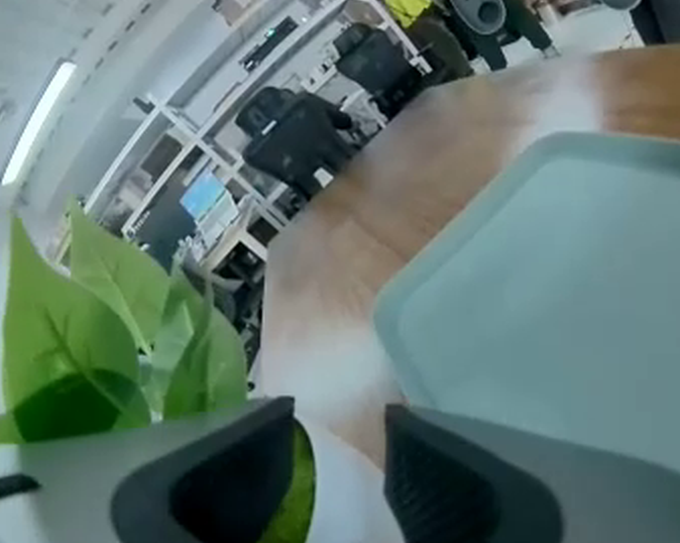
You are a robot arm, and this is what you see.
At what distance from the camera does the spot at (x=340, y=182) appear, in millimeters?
It's roughly 696mm from the lens.
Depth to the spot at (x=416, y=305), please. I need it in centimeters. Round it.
About 26cm.
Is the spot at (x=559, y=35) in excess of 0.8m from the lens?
yes
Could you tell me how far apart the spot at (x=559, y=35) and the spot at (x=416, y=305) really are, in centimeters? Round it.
Just about 353cm.
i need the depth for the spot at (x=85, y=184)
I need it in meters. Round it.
Close to 3.32m.
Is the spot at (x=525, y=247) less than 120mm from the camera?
no
